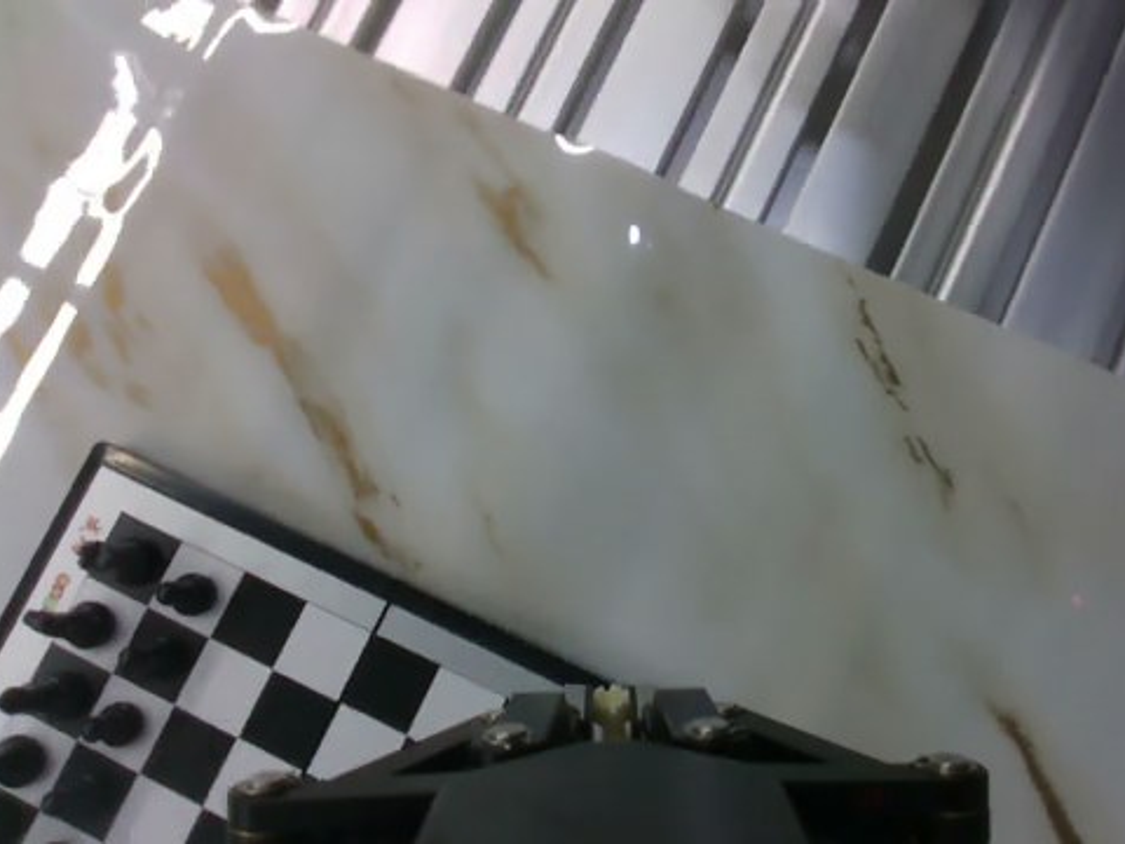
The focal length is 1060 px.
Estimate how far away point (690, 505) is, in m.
0.346
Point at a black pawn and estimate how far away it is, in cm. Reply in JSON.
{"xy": [83, 624], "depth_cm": 31.8}
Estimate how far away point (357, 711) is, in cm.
32.2
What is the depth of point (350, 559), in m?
0.345
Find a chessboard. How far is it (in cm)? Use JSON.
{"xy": [212, 655], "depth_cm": 32.7}
